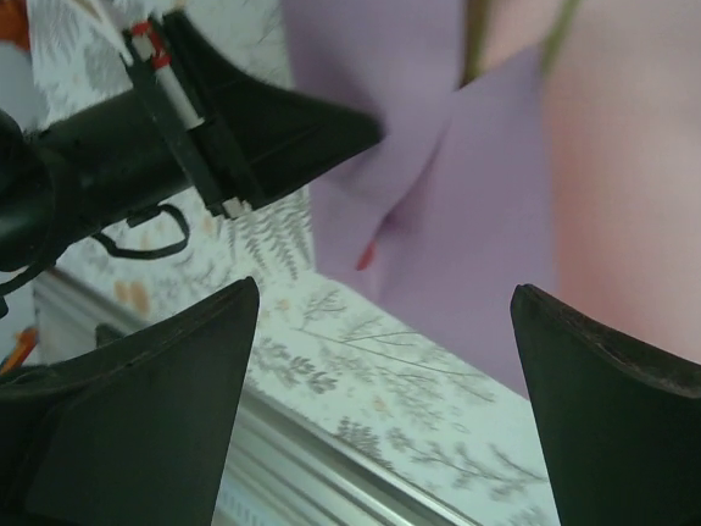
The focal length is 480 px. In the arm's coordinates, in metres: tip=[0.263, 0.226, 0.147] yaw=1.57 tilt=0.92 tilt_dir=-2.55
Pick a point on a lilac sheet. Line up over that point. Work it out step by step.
Lilac sheet: at (450, 197)
Going straight down, the gripper lands at: (532, 238)
Offset right in the picture ≈ -0.049 m
Offset up in the picture ≈ 0.019 m
Picture right, in the arm's axes = (cos(yaw), sin(yaw)) = (cos(1.57), sin(1.57)) = (0.001, 1.000)
Picture up, in the arm's axes = (-sin(yaw), cos(yaw)) = (-1.000, 0.001)
Move = offset right · picture right + offset up · picture up = -0.049 · (0.001, 1.000) + 0.019 · (-1.000, 0.001) = (-0.019, -0.049) m
Goal = tip + move = (0.263, 0.226) + (-0.019, -0.049) = (0.244, 0.177) m
Length of the move = √((-0.019)² + (-0.049)²) = 0.053 m
Lined up already (within 0.02 m)? 0.053 ≥ 0.02, so no
